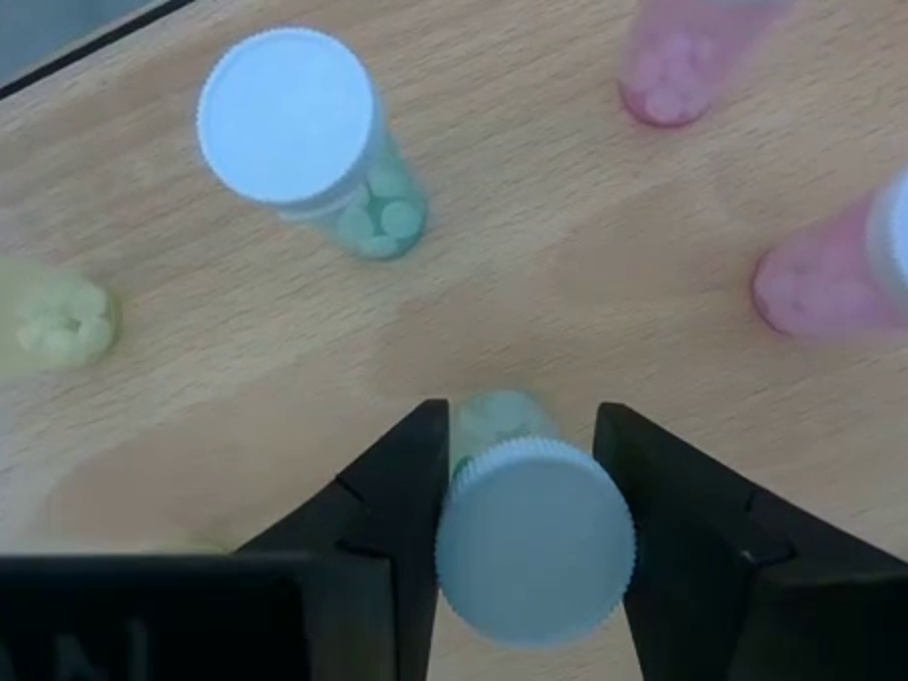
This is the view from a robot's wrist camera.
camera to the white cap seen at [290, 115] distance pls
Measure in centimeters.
The white cap seen at [290, 115] sits about 9.3 cm away.
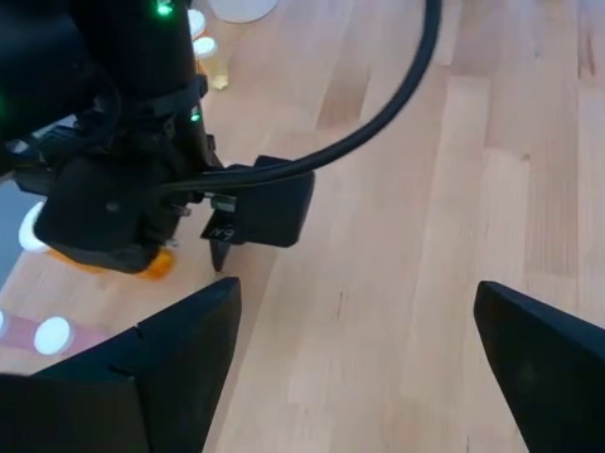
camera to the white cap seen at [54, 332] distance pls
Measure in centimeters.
The white cap seen at [54, 332] sits about 29.3 cm away.
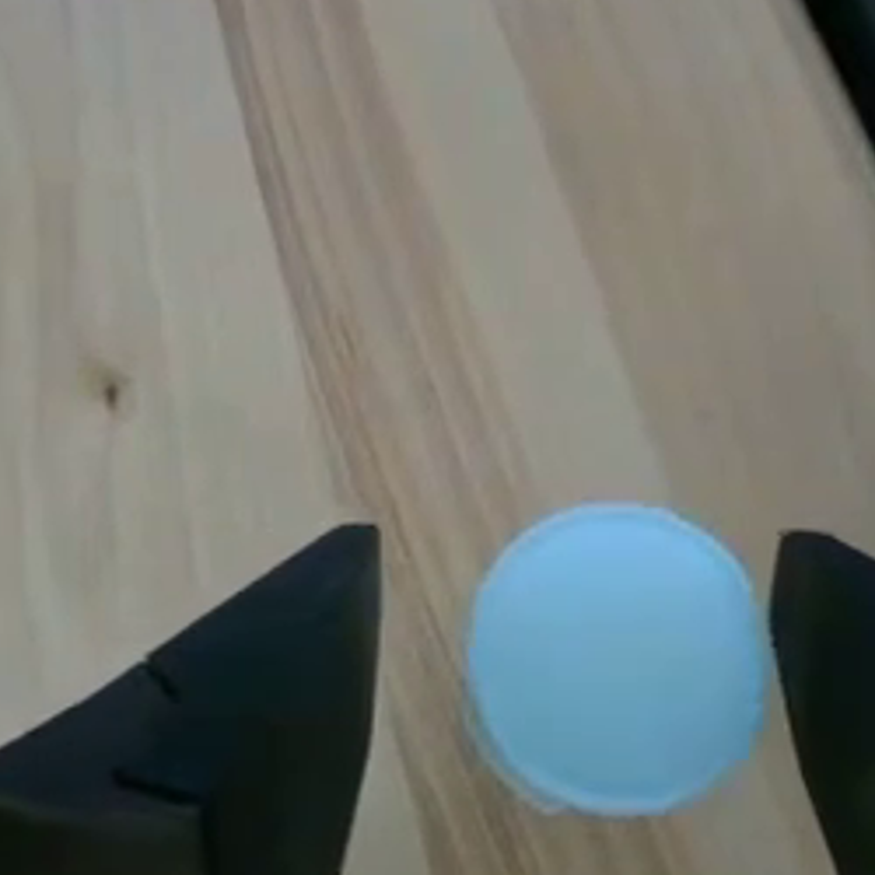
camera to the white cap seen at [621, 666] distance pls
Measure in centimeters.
The white cap seen at [621, 666] sits about 9.5 cm away.
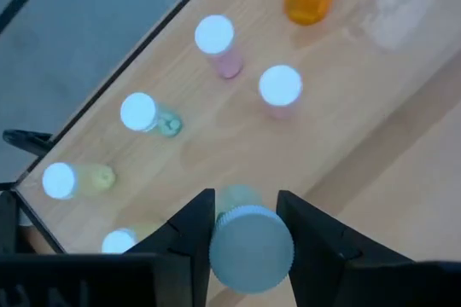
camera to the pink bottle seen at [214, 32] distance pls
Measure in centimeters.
The pink bottle seen at [214, 32] sits about 18.3 cm away.
